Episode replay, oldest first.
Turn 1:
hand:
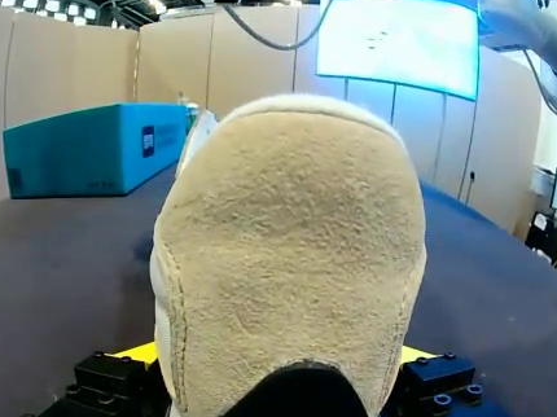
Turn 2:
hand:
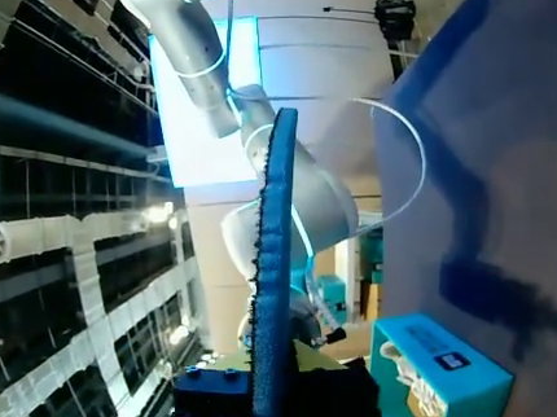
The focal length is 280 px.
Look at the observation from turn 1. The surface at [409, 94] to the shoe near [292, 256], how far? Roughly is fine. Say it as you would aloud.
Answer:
Two hundred thirty-two centimetres.
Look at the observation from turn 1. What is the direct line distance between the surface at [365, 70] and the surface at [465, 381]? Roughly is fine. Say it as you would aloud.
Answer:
One hundred eighty-two centimetres.
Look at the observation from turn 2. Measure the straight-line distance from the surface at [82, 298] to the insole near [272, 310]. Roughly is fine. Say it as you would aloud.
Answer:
Five hundred thirteen centimetres.
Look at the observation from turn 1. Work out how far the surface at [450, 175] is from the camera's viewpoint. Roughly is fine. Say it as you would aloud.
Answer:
Two hundred twelve centimetres.
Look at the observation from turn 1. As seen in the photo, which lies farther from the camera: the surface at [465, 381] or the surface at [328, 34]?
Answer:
The surface at [328, 34].
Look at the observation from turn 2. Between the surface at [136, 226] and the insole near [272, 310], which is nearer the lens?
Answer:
The insole near [272, 310].
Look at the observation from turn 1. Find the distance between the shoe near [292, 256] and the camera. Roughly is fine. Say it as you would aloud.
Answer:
Six centimetres.
